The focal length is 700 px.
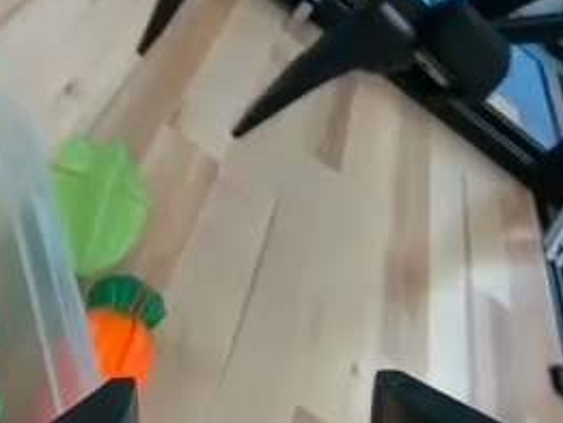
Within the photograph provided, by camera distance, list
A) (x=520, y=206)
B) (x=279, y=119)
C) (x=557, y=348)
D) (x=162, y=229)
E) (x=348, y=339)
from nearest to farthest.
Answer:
(x=162, y=229) < (x=348, y=339) < (x=279, y=119) < (x=557, y=348) < (x=520, y=206)

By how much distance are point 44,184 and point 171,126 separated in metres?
0.203

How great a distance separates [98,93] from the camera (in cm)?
42.2

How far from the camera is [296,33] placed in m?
0.663

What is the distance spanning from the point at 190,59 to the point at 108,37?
70 mm

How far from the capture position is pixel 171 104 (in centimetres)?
46.4

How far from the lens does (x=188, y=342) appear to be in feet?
1.108

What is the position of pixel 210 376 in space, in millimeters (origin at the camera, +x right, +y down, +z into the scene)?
(-35, 80, 331)

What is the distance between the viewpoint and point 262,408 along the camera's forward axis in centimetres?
33.9

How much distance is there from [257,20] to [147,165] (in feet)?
0.875

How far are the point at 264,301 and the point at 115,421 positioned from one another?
31.2cm

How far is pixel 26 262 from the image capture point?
0.783ft

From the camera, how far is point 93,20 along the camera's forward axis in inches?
18.52

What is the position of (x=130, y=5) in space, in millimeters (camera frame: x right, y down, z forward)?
(-111, -148, 512)

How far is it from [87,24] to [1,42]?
78mm

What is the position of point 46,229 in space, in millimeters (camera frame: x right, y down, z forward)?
(-83, 6, 238)

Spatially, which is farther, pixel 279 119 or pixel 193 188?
pixel 279 119

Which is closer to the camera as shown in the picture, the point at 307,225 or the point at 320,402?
the point at 320,402

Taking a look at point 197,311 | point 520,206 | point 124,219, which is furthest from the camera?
point 520,206

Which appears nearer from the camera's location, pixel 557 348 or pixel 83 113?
pixel 83 113

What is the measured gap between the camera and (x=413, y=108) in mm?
718

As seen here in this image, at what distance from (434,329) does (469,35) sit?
9.47 inches

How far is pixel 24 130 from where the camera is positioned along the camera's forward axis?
260 millimetres
